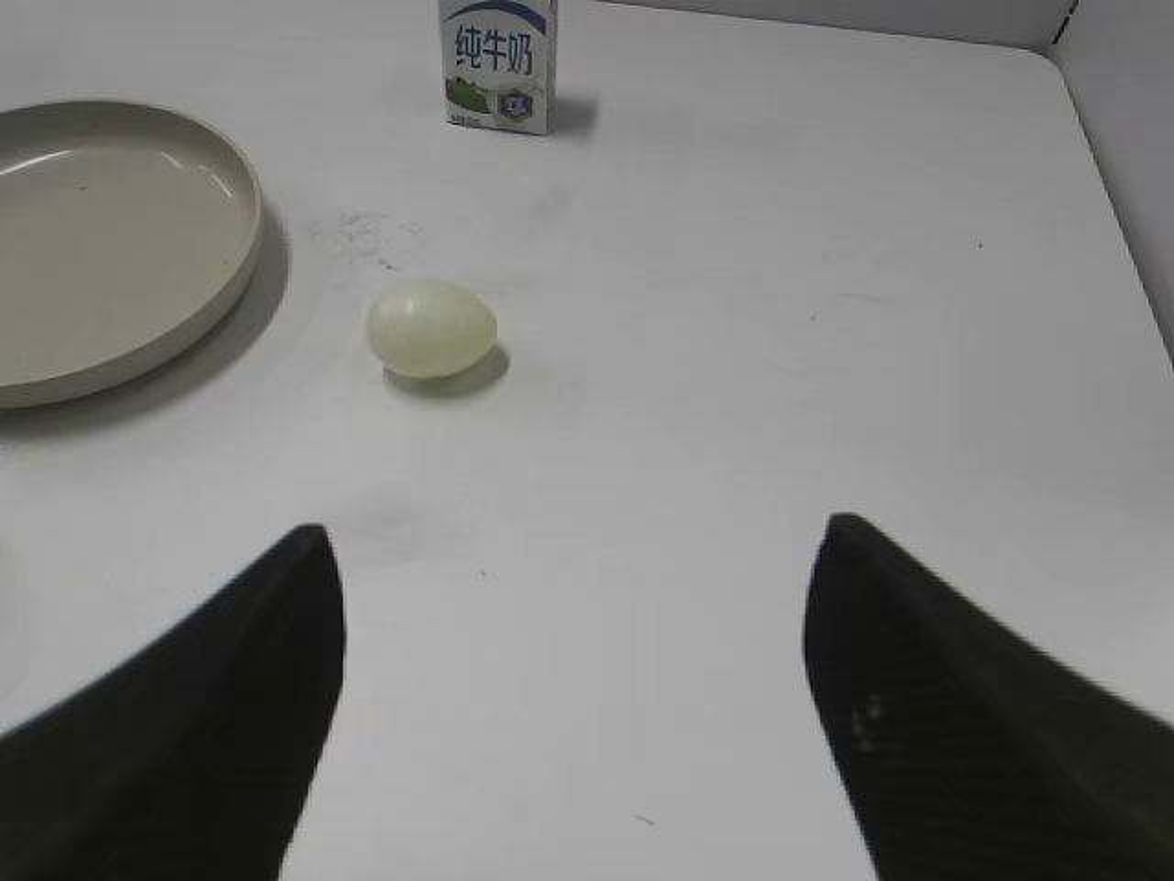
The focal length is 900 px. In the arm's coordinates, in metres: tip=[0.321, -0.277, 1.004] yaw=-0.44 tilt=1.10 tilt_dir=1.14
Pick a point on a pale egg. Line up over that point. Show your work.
Pale egg: pixel (433, 327)
Where the gripper would land: below the picture
Error right in the picture ≈ -0.061 m
Error up in the picture ≈ 0.205 m
Picture right, in the arm's axes = (cos(yaw), sin(yaw)) = (cos(-0.44), sin(-0.44)) = (0.905, -0.426)
Picture up, in the arm's axes = (-sin(yaw), cos(yaw)) = (0.426, 0.905)
Move = error right × picture right + error up × picture up = -0.061 × (0.905, -0.426) + 0.205 × (0.426, 0.905) = (0.032, 0.212) m
New position = tip + move = (0.321, -0.277) + (0.032, 0.212) = (0.353, -0.065) m
Length of the move = √(0.032² + 0.212²) = 0.214 m
Already lined up (within 0.02 m)? 0.214 ≥ 0.02, so no
